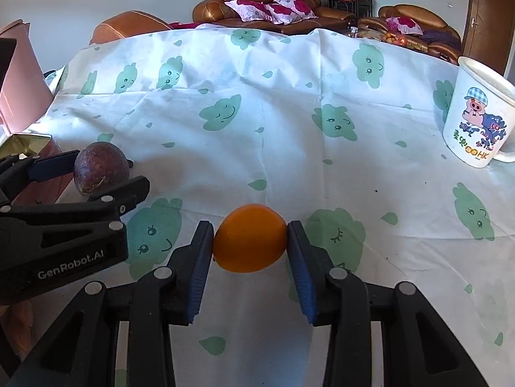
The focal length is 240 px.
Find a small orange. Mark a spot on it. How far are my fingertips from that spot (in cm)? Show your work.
Where the fingertips would meet: at (250, 232), depth: about 12.9 cm
Small orange: at (250, 239), depth: about 10.9 cm
Ahead = object depth - fingertip depth = 10.9 - 12.9 = -2.0 cm
Right of the fingertips: about 0.0 cm
Down from the fingertips: about -0.2 cm
Straight-line distance = sqrt(ahead^2 + right^2 + down^2) = sqrt((-2.0)^2 + 0.0^2 + (-0.2)^2) = 2.0 cm
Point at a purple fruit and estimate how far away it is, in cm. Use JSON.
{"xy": [102, 167], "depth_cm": 15.0}
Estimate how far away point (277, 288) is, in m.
0.121
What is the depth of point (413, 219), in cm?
14.2
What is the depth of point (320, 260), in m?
0.084
